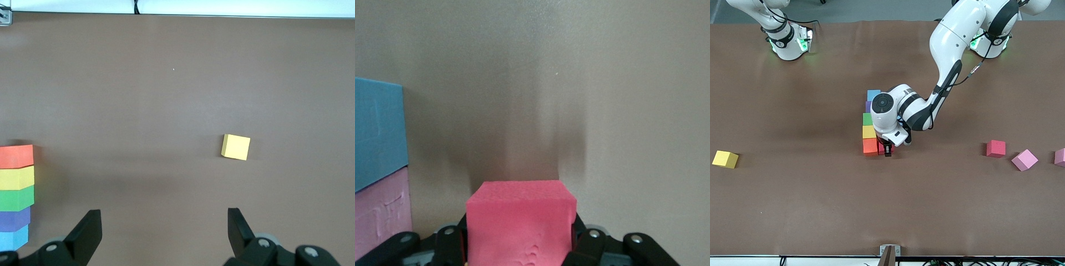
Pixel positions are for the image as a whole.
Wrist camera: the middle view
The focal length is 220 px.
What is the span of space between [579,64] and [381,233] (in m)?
0.176

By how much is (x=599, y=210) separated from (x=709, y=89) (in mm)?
133

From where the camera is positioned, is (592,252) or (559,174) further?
(559,174)

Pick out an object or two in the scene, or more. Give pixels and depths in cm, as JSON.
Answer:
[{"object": "pink block", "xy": [380, 213], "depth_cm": 13.9}, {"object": "red block", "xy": [520, 221], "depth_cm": 12.4}, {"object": "light blue block", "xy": [376, 133], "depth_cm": 13.5}]

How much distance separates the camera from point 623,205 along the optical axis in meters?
0.184

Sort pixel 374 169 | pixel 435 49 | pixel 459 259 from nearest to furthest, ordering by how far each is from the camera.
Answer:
1. pixel 459 259
2. pixel 374 169
3. pixel 435 49

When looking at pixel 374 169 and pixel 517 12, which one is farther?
pixel 517 12

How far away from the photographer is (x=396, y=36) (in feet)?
0.521

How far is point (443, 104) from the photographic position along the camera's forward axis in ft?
0.545

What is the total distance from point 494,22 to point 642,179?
6.64 inches

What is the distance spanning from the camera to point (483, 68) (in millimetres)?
165

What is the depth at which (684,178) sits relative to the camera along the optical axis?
7.28 inches

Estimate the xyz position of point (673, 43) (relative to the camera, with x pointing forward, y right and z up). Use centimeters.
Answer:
(17.1, 11.1, 7.0)

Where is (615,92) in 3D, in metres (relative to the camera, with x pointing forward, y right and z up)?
(0.173, 0.065, 0.032)

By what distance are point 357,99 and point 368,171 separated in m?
0.040

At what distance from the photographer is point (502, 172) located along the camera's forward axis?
0.174 meters

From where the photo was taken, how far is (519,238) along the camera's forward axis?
0.125 meters

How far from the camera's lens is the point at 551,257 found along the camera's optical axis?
0.414ft
